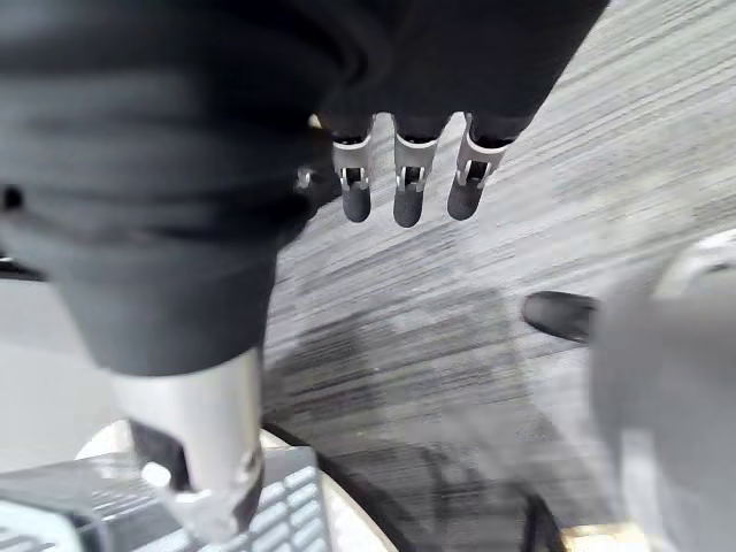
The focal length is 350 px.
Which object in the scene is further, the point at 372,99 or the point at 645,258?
the point at 645,258

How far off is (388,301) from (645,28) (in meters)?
0.59

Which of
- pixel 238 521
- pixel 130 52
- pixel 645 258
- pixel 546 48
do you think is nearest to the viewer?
pixel 130 52

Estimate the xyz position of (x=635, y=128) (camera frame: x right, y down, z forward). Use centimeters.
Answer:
(42.1, -24.6, 52.5)

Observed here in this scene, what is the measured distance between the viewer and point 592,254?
534 mm

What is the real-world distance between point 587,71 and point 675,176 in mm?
214

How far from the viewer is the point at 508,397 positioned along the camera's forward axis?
22.28 inches

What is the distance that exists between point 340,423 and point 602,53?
30.61 inches

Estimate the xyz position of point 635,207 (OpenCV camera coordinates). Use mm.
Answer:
(414, -123, 518)

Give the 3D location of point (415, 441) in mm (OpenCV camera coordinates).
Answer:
(103, 273, 626)

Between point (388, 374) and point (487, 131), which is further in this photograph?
point (388, 374)

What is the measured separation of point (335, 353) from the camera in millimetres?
701

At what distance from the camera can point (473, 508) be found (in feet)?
1.91

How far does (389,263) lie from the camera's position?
0.67 m

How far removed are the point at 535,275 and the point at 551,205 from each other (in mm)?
116

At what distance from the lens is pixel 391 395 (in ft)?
2.13

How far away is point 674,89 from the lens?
1.662 ft

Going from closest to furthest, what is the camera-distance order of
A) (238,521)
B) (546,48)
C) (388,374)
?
(546,48) → (238,521) → (388,374)

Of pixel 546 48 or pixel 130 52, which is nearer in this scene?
pixel 130 52

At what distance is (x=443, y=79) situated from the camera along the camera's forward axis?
68mm

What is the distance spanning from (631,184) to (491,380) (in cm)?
36.8

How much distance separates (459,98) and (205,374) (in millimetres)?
78

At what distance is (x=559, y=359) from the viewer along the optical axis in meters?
0.54
